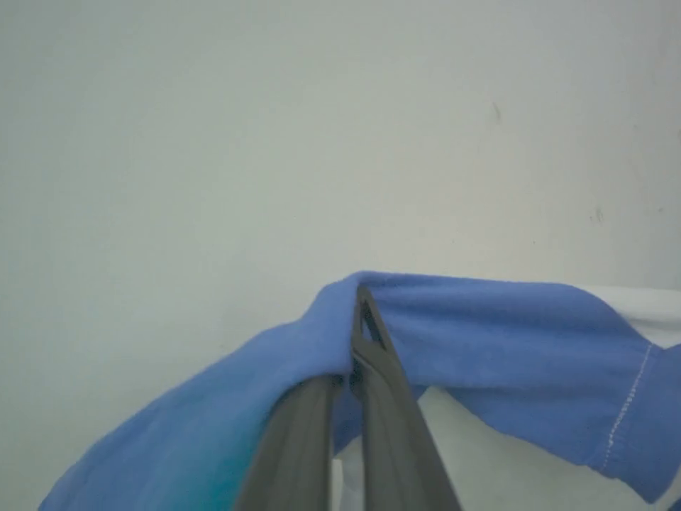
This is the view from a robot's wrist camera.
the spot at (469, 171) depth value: 8.2 inches.
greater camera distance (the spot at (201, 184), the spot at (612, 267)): The spot at (612, 267).
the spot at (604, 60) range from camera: 8.0 inches.
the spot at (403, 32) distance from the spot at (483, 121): 2.7 inches.
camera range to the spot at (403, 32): 7.1 inches.
